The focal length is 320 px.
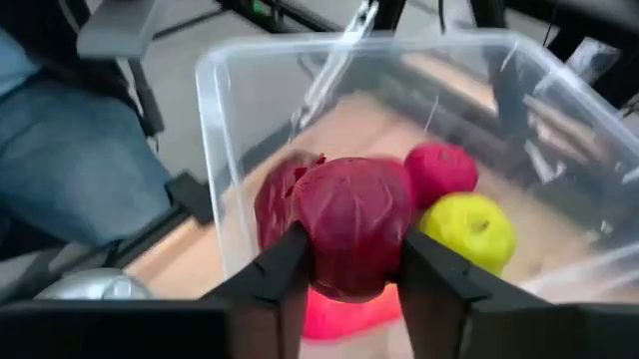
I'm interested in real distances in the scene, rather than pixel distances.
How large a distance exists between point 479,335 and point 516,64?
0.923ft

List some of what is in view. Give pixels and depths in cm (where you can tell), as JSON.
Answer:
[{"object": "apple", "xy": [469, 231]}, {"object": "dark red fruit", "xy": [355, 231], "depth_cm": 9.2}]

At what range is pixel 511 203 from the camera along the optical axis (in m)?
0.351

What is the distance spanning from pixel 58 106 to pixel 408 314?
0.701 m

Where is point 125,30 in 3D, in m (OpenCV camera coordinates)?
(-0.343, -0.266, 0.570)

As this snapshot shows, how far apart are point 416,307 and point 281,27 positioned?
483mm

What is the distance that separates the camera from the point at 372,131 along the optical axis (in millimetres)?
393

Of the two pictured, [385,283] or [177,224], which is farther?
[177,224]

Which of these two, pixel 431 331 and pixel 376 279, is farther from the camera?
pixel 376 279

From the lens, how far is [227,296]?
6.0 centimetres

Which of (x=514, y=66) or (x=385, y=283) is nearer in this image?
(x=385, y=283)

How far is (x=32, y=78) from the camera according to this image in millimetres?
586

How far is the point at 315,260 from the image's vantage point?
9.7 centimetres

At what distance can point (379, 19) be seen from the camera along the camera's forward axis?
0.356 metres

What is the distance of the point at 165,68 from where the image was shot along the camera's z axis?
156.2 cm

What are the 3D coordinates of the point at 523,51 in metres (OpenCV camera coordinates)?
(0.165, -0.105, 0.261)

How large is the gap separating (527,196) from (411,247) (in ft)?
1.128

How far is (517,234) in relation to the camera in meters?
0.330
